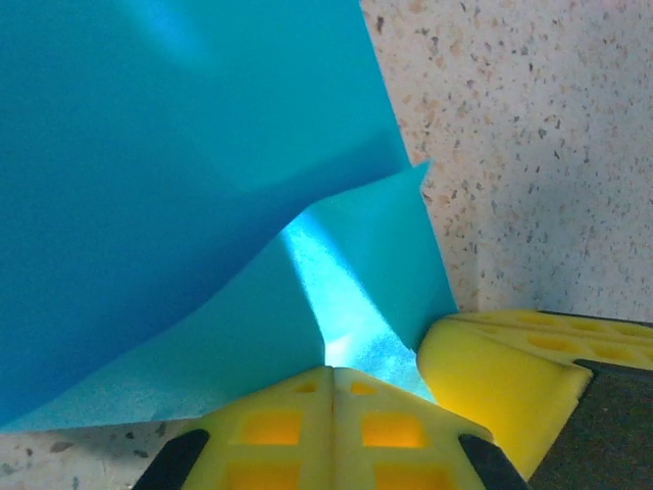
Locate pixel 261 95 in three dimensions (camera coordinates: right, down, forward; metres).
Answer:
(-0.013, -0.029, 0.077)

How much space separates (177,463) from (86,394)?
0.023 metres

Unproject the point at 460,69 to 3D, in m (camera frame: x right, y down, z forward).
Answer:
(0.036, -0.047, 0.106)

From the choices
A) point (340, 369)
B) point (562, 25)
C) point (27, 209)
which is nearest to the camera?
point (27, 209)

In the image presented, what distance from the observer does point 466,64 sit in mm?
107

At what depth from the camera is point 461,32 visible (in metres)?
0.104

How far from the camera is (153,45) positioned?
6.6 cm

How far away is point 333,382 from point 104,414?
42mm

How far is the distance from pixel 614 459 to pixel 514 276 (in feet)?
0.215

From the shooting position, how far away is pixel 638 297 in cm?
18.9

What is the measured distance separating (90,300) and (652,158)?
221 mm

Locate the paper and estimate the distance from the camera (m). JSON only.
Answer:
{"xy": [154, 184], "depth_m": 0.069}

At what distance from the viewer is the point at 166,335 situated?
72 mm

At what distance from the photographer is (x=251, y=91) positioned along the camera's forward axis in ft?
0.250

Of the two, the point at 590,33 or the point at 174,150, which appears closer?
the point at 174,150

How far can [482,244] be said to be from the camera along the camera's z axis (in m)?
0.120

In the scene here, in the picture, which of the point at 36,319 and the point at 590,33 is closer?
the point at 36,319

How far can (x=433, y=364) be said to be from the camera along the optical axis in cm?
10.3
